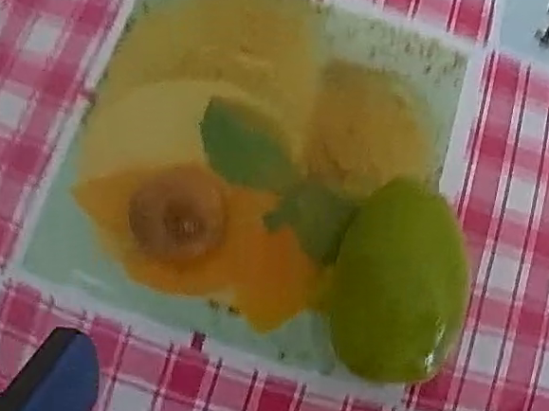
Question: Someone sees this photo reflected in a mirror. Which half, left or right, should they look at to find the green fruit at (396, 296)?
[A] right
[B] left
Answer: B

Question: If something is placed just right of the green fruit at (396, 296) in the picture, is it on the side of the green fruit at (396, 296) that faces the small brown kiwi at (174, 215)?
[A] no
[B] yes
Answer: A

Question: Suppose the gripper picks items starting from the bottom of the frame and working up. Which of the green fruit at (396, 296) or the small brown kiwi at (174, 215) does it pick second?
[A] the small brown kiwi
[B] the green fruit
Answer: A

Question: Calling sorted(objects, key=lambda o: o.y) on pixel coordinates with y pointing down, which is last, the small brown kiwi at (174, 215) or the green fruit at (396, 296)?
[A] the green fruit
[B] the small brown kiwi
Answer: A

